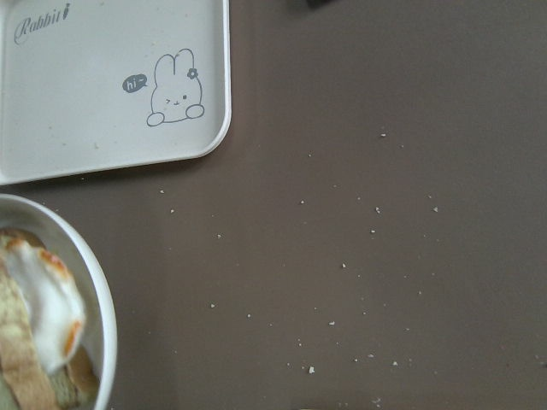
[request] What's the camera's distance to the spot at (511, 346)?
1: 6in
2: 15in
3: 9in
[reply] 3
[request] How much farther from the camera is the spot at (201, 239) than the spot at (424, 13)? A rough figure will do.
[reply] 2in
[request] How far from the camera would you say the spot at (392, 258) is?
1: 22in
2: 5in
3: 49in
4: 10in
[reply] 4
